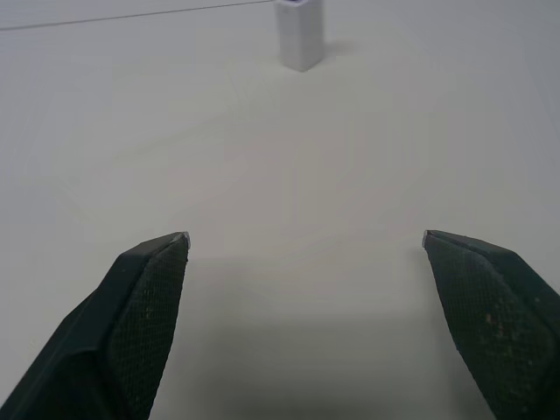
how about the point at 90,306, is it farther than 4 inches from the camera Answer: no
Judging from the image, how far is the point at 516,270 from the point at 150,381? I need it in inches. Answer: Around 3.1 inches, point to point.
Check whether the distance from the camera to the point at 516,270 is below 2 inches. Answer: no
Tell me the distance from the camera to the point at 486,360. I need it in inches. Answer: I'd say 2.7 inches.
